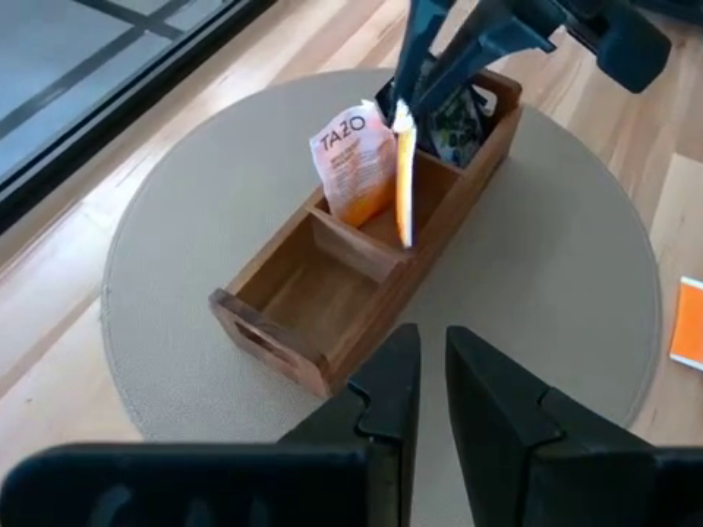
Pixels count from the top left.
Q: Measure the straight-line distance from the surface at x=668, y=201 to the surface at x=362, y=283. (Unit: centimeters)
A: roughly 24.9 centimeters
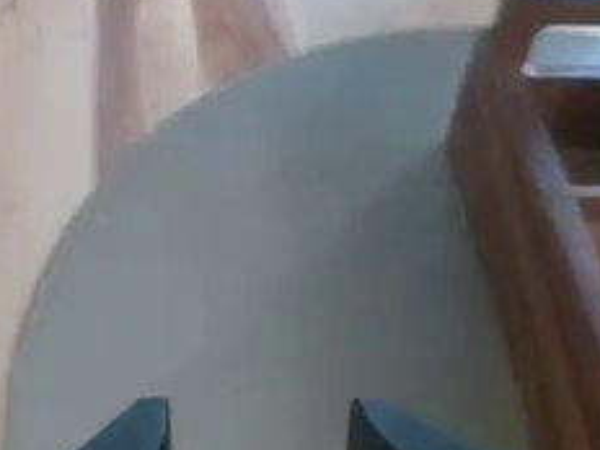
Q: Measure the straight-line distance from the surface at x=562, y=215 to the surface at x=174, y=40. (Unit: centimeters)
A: roughly 19.5 centimeters
